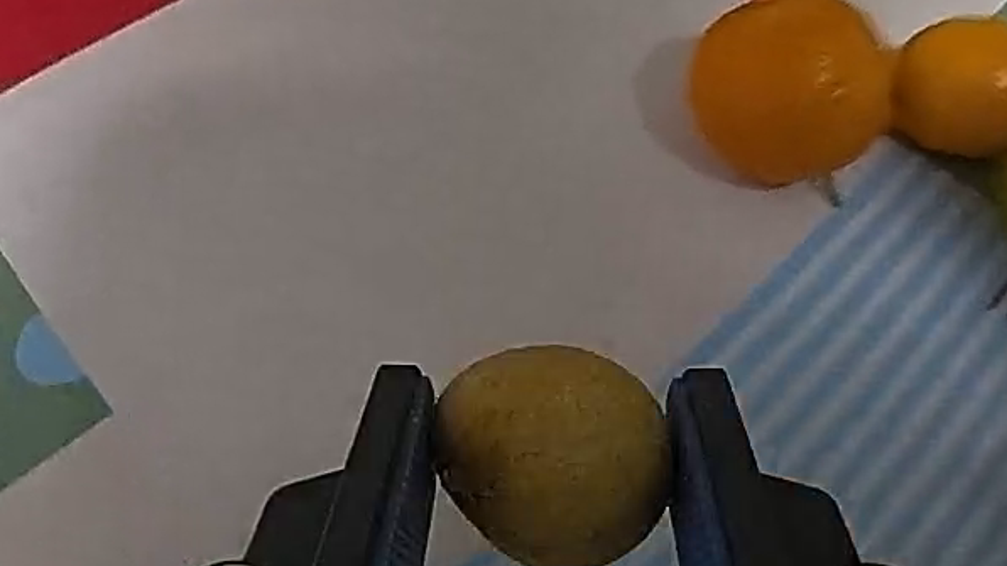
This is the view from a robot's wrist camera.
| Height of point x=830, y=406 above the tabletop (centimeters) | 0.0 |
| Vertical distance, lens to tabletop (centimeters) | 15.9 |
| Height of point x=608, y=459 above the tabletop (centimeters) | 5.5 |
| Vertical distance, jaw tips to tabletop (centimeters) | 4.0 |
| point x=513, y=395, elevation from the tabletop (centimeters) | 5.7 |
